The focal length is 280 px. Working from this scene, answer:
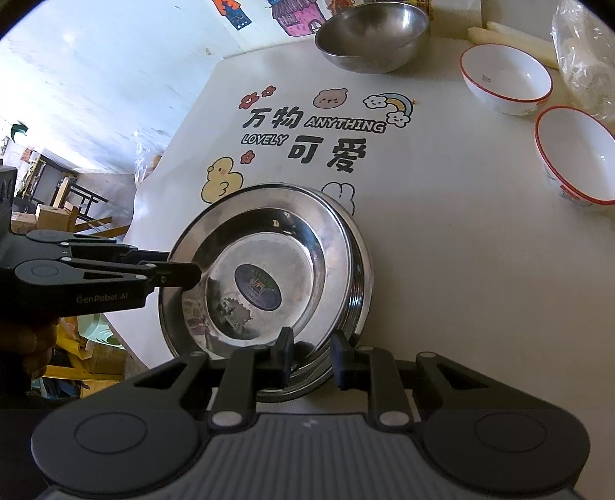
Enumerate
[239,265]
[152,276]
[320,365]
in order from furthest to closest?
[239,265] > [152,276] > [320,365]

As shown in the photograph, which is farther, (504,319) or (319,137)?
(319,137)

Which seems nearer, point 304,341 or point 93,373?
point 304,341

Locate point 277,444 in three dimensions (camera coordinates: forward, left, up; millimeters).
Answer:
(48, 6, -34)

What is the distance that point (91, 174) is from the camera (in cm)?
255.4

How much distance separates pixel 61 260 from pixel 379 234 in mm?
220

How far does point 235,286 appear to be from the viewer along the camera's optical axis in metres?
0.20

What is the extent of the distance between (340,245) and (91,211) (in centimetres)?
285.5

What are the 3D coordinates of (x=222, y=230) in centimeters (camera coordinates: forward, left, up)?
(21.1, 6.5, 2.8)

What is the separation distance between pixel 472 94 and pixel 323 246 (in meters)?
0.21

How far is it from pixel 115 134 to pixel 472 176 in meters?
1.43

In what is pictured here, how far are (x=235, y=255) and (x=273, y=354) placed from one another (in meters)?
0.12

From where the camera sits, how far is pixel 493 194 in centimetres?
17.6

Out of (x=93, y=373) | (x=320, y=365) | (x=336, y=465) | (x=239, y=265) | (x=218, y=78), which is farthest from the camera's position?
(x=93, y=373)

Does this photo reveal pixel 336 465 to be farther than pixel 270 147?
No

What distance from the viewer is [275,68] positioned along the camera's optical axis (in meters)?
0.33

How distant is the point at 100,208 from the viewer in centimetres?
205.5

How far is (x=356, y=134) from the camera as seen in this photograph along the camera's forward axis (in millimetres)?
242

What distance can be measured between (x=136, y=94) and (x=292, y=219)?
819 millimetres

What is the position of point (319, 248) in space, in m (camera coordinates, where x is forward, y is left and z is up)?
(0.178, -0.007, 0.011)

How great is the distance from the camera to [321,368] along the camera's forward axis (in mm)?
147

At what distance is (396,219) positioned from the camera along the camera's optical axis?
205 mm

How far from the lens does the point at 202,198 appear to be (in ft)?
1.03
